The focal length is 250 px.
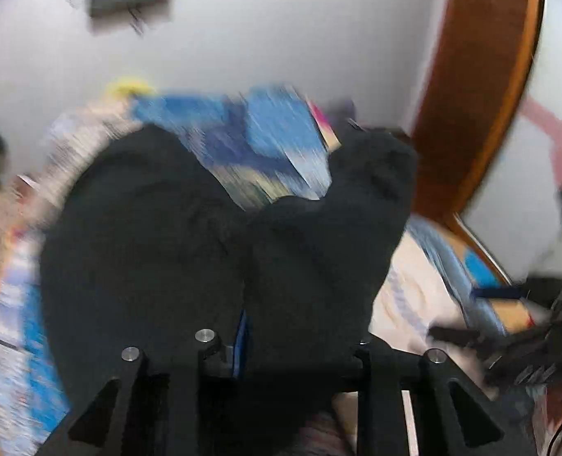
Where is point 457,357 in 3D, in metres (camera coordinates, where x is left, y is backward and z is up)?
(-0.156, -0.161, -0.116)

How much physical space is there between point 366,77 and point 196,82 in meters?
1.124

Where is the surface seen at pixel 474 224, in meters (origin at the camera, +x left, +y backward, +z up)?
(-0.975, -0.998, 0.014)

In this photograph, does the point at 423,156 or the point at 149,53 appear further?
the point at 423,156

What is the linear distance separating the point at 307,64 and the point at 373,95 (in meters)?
0.628

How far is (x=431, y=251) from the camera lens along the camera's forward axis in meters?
0.278

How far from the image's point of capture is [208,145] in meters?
0.488

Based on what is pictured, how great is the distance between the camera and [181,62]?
3.192 ft

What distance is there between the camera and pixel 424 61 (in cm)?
144.9

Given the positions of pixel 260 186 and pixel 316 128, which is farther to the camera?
pixel 316 128

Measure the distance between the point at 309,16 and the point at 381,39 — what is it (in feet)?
1.894

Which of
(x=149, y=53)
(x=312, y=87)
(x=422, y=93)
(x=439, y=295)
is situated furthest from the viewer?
(x=422, y=93)

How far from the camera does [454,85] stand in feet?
4.246

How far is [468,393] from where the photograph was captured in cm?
4.5

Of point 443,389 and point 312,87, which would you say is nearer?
point 443,389

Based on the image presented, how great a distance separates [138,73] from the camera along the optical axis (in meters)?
0.904

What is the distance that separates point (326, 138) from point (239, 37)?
2.841ft

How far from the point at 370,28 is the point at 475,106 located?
88.6 cm

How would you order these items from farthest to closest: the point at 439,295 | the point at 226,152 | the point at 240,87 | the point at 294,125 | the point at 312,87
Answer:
the point at 312,87
the point at 240,87
the point at 294,125
the point at 226,152
the point at 439,295

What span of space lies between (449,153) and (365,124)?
27.77 inches

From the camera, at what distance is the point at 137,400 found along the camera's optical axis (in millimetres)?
51

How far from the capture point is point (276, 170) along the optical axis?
1.597 ft

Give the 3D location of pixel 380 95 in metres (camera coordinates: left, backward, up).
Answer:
(-0.744, -1.602, 0.996)
